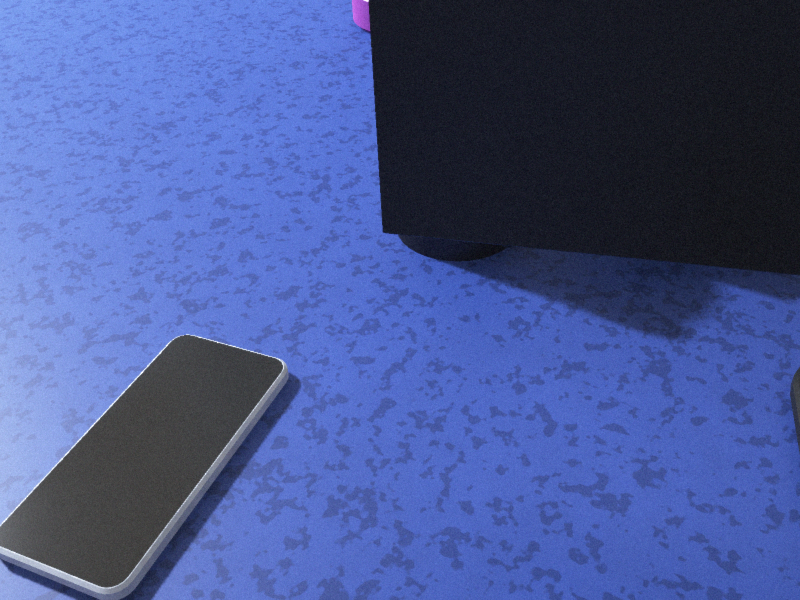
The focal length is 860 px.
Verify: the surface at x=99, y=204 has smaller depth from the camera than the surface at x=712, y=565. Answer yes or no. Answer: No
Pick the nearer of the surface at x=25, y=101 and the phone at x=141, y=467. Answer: The phone at x=141, y=467
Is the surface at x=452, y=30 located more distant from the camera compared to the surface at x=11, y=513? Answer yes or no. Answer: No
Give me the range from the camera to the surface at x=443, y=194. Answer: Approximately 0.311 m
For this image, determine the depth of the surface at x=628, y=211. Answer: Approximately 0.298 m
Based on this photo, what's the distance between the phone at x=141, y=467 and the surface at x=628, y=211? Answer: Approximately 0.239 m
